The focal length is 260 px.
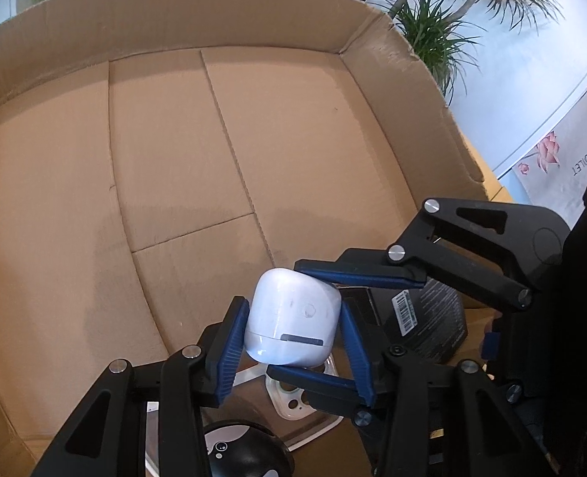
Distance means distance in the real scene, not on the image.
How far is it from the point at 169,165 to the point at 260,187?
0.066 m

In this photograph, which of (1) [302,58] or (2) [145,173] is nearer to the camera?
(2) [145,173]

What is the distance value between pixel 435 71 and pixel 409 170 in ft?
4.188

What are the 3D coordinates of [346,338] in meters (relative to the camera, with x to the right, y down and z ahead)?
(0.023, 0.043, 0.102)

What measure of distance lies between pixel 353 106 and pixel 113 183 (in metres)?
0.232

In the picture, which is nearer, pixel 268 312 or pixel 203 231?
pixel 268 312

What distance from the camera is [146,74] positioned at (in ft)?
0.490

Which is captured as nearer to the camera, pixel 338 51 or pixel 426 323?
pixel 426 323

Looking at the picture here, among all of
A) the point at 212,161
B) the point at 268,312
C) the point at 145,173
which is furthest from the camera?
the point at 212,161

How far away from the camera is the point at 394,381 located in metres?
0.068

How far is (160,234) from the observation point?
5.56 inches

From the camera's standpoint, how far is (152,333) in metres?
0.127

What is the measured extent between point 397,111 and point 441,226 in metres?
0.178

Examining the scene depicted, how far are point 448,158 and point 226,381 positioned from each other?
0.245 metres

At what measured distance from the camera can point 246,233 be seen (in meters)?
0.165

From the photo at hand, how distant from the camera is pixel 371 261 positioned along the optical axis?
0.110 metres

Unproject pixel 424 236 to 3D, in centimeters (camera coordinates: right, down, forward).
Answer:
(5.9, -0.1, 10.4)

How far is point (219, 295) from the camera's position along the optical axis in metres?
0.150

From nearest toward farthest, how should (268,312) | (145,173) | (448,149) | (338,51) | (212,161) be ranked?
(268,312), (145,173), (212,161), (448,149), (338,51)

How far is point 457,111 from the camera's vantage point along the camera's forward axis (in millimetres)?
1325

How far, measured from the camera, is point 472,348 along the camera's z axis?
0.165 m

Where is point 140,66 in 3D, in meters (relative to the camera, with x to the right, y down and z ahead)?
(-0.128, -0.142, 0.147)

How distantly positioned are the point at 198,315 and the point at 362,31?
32.2cm
